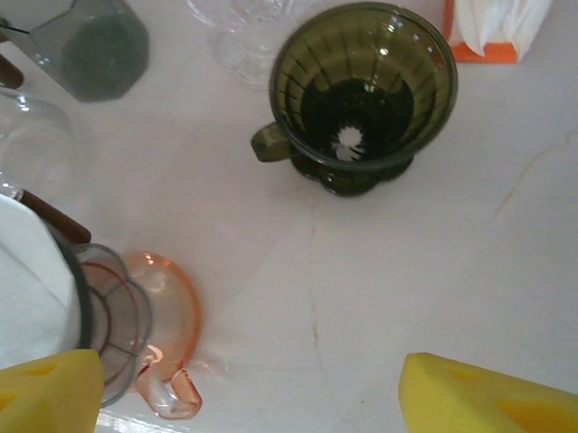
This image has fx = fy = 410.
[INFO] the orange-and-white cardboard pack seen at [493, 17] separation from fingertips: 298 mm
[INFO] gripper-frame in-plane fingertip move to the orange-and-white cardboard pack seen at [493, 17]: right 163 mm; up 78 mm
